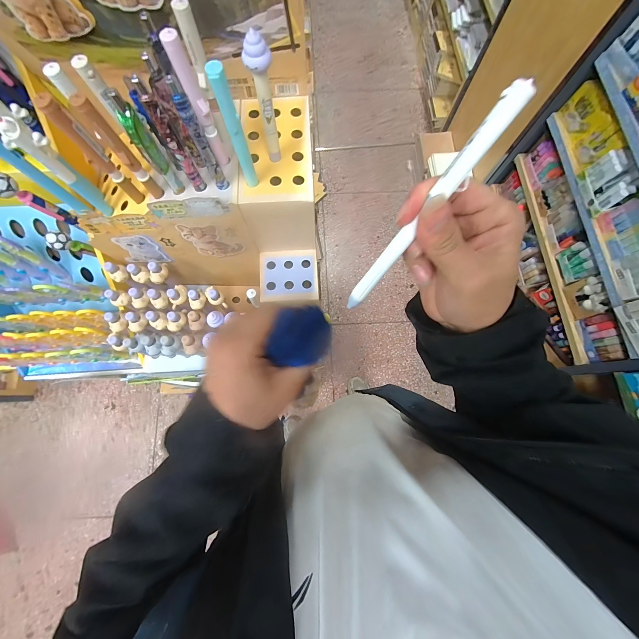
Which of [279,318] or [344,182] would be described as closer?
[279,318]

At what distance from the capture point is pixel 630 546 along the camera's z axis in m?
0.161

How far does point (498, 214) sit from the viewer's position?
165 millimetres

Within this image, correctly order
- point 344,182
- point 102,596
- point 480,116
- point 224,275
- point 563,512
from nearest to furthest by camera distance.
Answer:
point 563,512
point 102,596
point 224,275
point 480,116
point 344,182

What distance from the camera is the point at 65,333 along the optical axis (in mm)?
324

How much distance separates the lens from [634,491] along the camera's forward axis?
178 millimetres

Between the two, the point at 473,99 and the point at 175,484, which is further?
the point at 473,99

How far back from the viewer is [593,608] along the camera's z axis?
14.9cm

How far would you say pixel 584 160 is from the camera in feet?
2.808

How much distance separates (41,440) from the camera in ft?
4.563

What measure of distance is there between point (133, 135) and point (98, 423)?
5.616 ft

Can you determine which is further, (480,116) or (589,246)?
(480,116)

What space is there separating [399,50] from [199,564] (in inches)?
115.37

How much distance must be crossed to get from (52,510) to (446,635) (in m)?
1.989

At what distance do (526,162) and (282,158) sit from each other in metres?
1.241

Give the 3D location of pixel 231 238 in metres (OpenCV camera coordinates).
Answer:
(-0.099, -0.091, 0.308)

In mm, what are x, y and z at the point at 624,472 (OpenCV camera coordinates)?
(212, 107, 189)

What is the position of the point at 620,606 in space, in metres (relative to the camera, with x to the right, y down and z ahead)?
(0.162, 0.154, 0.146)

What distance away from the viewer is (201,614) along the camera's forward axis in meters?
0.197

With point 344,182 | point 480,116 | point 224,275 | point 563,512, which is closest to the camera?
point 563,512

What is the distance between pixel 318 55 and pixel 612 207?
2.183m

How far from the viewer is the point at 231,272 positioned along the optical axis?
0.397 metres

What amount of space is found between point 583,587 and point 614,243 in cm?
101.4
